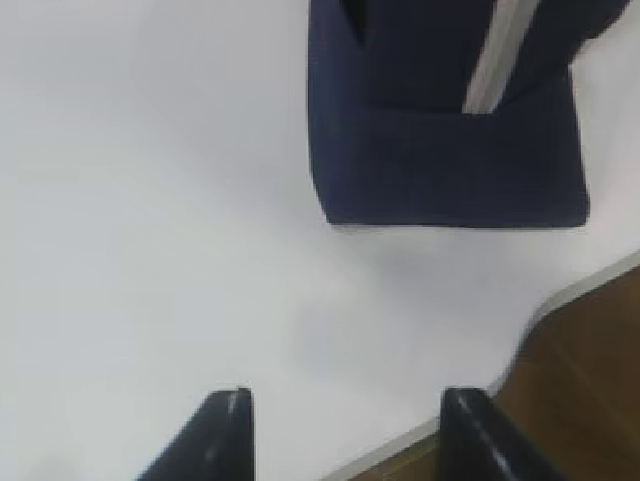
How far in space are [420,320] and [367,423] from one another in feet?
0.19

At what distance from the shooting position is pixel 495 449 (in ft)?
0.31

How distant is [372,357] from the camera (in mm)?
347

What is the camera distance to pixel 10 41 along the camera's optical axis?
1.595 ft

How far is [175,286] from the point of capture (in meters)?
0.37

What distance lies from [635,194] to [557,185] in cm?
5.2

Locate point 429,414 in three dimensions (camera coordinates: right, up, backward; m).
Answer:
(0.045, -0.072, -0.330)

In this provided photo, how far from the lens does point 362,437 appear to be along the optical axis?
324mm

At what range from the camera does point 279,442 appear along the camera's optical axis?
1.057 feet

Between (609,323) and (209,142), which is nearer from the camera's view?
(209,142)

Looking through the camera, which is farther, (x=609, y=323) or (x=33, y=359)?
(x=609, y=323)

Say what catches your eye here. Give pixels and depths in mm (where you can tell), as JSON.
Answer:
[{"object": "navy lunch bag", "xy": [447, 83]}, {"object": "white counter", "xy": [56, 229], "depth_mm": 393}]

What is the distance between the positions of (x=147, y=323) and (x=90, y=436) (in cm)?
5.6

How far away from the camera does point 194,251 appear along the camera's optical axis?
38.4 cm

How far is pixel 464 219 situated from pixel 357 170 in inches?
2.28

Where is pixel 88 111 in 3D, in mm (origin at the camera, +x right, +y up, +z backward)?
(-128, 71, -448)

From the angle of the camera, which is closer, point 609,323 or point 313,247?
point 313,247

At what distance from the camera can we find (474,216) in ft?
1.27
